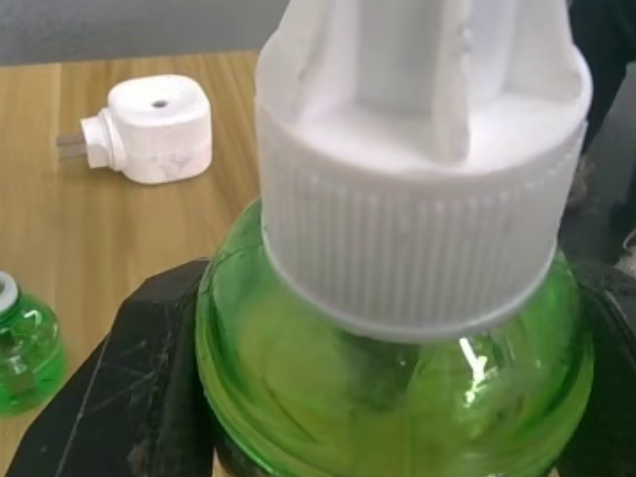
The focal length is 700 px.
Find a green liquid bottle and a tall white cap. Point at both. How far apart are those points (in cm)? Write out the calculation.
Green liquid bottle: at (378, 458), depth ≈ 6.3 cm
Tall white cap: at (426, 77), depth ≈ 5.5 cm
Offset in the image plane ≈ 3.3 cm
Depth offset = 6.3 - 5.5 = 0.8 cm
Distance = √(offset in the image plane² + depth offset²) = √(3.3² + 0.8²) = 3.4 cm
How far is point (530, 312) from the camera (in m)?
0.066
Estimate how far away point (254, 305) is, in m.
0.066
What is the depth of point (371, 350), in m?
0.061
